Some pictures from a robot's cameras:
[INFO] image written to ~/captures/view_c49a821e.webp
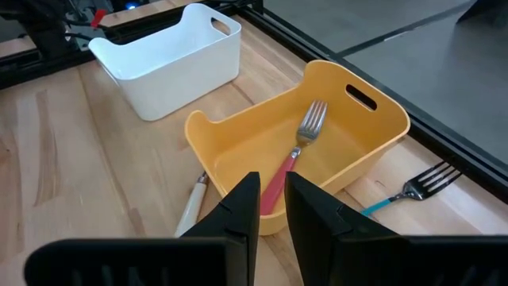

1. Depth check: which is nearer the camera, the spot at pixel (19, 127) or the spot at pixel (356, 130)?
the spot at pixel (356, 130)
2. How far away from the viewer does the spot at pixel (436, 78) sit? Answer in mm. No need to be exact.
1727 millimetres
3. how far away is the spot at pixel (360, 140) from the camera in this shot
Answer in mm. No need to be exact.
317 millimetres
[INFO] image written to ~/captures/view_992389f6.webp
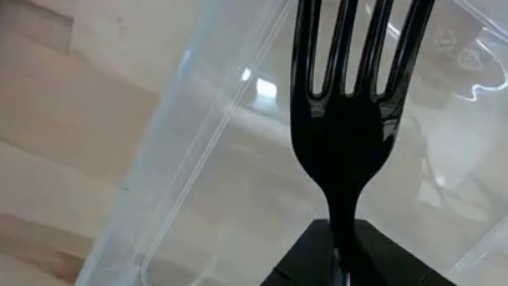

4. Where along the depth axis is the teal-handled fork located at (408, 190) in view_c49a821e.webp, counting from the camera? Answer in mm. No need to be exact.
282 millimetres
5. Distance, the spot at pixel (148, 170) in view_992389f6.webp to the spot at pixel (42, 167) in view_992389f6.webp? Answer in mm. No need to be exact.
42 millimetres
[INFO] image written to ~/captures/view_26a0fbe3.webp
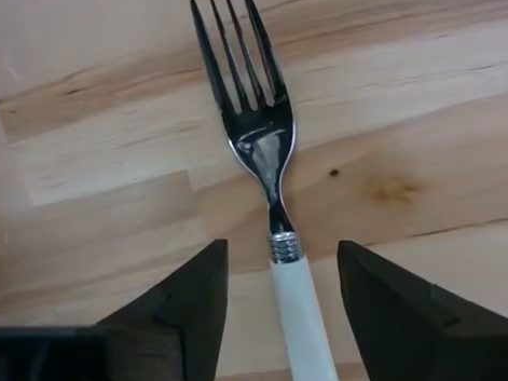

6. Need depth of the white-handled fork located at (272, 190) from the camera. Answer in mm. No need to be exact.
121 millimetres
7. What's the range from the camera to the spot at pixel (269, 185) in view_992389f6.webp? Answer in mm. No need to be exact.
160 millimetres
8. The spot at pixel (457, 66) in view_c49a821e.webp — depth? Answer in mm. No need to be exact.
1805 millimetres
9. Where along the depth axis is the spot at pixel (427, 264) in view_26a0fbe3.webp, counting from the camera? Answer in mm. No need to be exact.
124 millimetres
